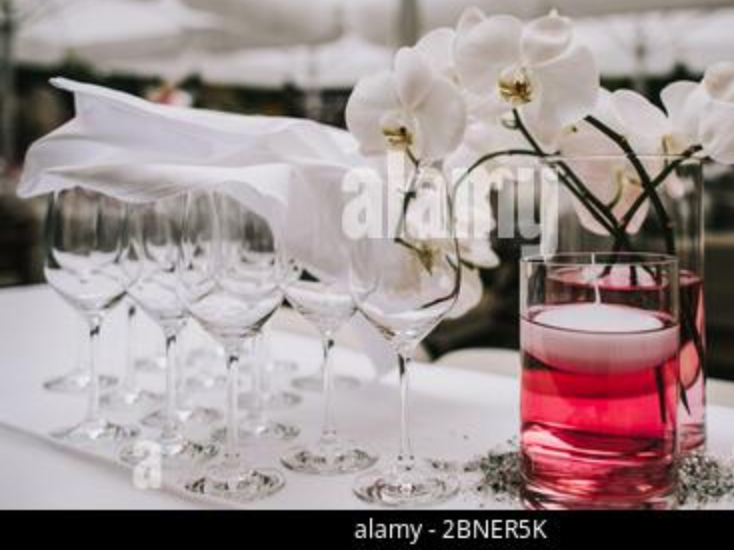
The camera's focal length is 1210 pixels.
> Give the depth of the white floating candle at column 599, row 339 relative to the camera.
It's roughly 0.704 m from the lens.
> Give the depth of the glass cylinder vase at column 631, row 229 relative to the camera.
It's roughly 0.788 m from the lens.
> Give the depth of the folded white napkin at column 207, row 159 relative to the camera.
It's roughly 0.897 m from the lens.
